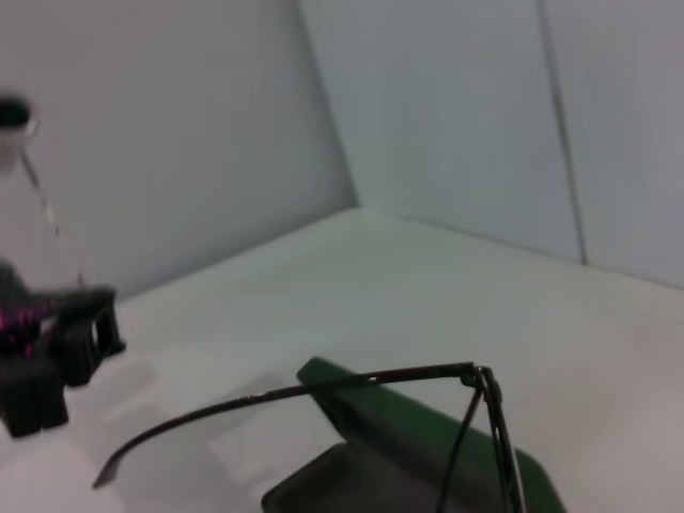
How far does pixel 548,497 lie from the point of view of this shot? Depth: 34.5 centimeters.
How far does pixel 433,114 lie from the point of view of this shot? Depth: 69.1 centimeters.
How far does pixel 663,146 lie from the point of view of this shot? Depth: 47.0 centimeters.
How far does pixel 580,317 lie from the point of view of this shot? Depth: 51.5 centimeters.
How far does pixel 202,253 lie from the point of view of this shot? Depth: 82.5 centimeters.
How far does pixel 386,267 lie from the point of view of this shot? Depth: 69.4 centimeters.
